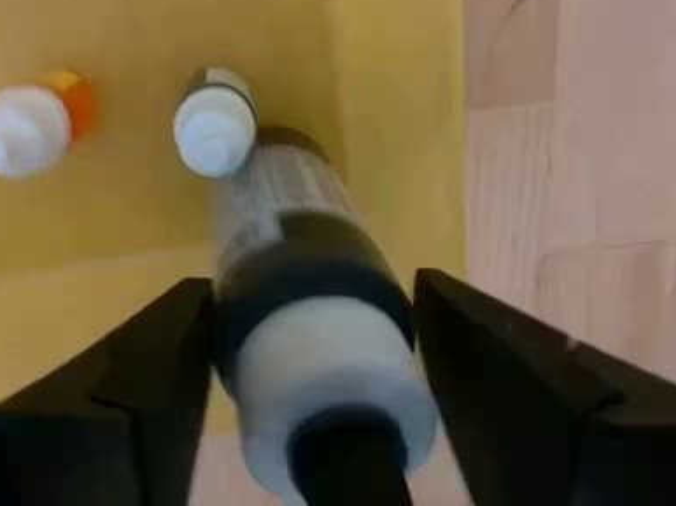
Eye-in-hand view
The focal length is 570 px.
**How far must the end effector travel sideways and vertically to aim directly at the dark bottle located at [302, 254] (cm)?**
left 0.4, up 1.6

